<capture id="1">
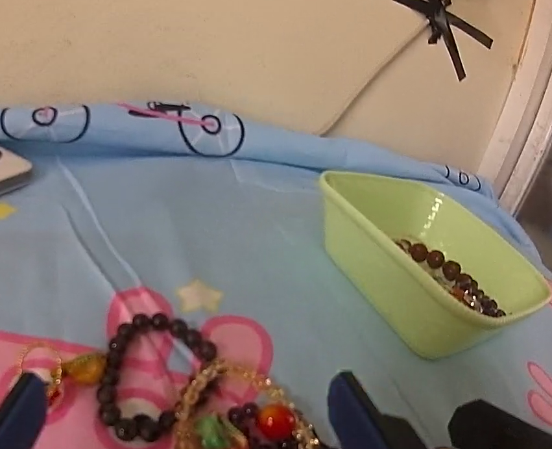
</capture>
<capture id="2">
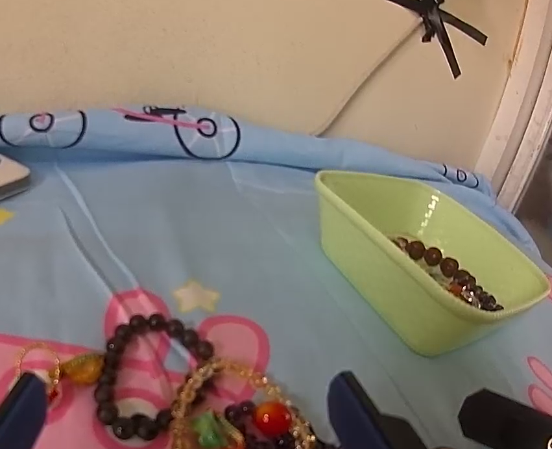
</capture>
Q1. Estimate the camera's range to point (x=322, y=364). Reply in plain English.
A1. Maybe 0.204 m.

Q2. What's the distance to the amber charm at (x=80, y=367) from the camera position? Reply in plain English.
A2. Estimated at 0.145 m.

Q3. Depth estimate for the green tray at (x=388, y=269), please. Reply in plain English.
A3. That's 0.235 m.

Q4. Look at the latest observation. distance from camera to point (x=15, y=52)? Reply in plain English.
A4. It's about 0.283 m away.

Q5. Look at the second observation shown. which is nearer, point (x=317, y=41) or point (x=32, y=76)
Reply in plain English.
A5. Point (x=32, y=76) is nearer.

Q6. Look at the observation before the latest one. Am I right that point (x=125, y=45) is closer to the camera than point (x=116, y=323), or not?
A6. no

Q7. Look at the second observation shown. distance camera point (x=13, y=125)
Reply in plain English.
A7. Around 0.285 m.

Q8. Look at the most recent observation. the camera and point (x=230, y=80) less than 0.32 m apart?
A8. no

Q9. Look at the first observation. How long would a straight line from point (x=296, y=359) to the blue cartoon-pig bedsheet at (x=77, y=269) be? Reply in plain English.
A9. Around 0.131 m.

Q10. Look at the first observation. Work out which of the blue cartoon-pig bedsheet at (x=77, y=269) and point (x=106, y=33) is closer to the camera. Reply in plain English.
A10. The nearer one is the blue cartoon-pig bedsheet at (x=77, y=269).

